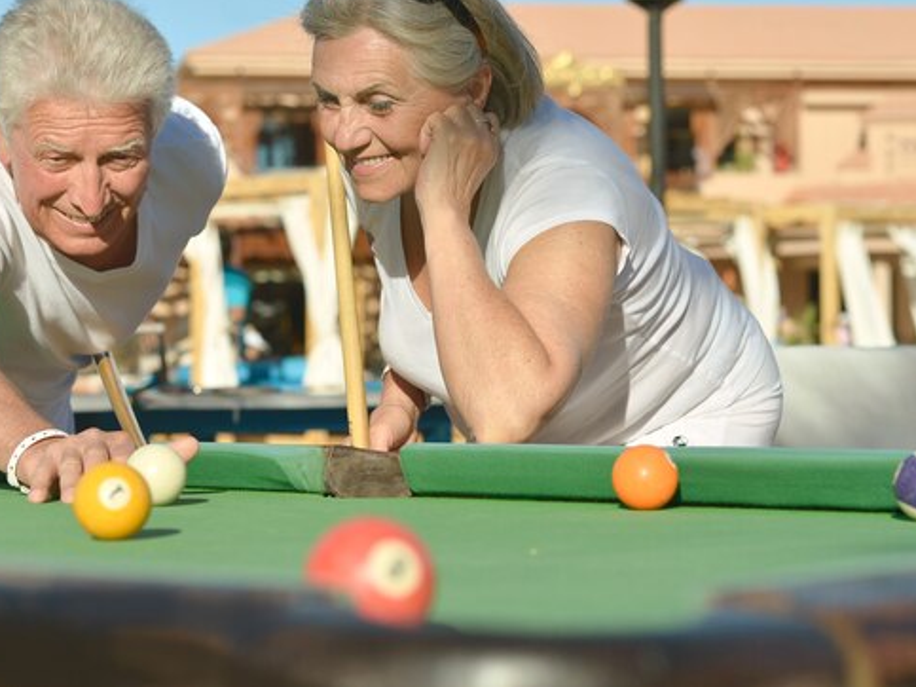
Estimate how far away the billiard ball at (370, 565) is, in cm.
219.8
